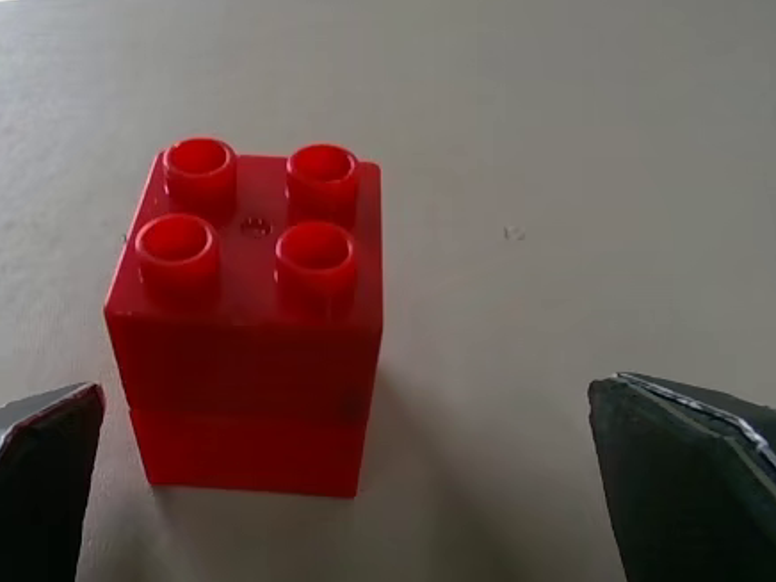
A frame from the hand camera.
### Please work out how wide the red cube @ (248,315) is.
0.033 m

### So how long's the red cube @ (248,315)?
Probably 0.050 m.

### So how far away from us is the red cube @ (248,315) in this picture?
The camera is 0.085 m from the red cube @ (248,315).

